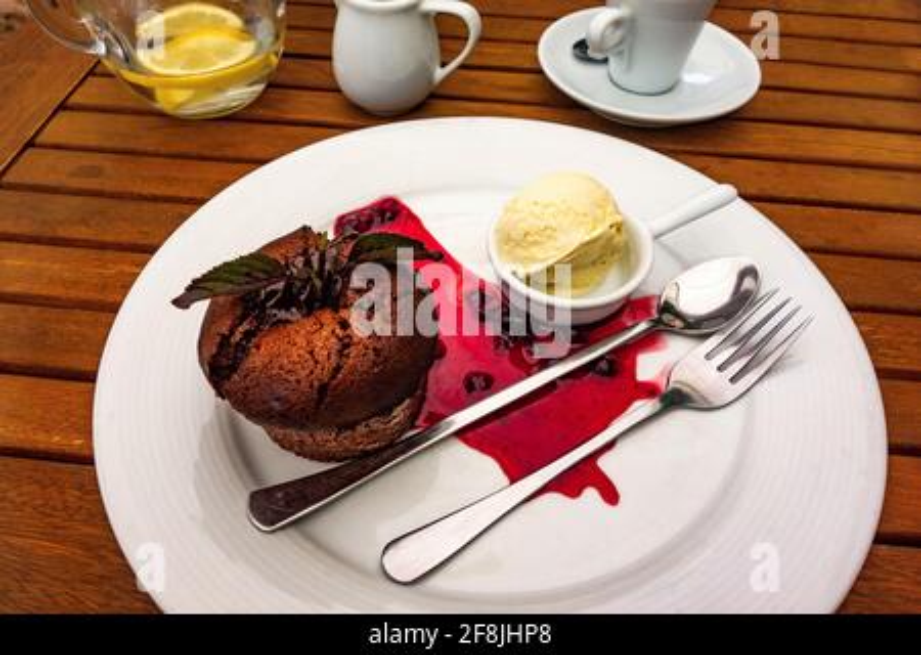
How much does the small white ramekin measure along its longest side in mm?
=> 92
checking depth order, the chocolate fondant cake or the silver spoon near (676, 312) nearer the camera?
=> chocolate fondant cake
What length does the silver spoon near (676, 312) have in mm?
=> 211
Would a 27 millimeters slot accommodate the small white ramekin widthwise? Answer yes or no.
=> No
Roughly how long would you say the white saucer is in mm?
=> 105
The chocolate fondant cake — how wide is it in reality in mm?
=> 81
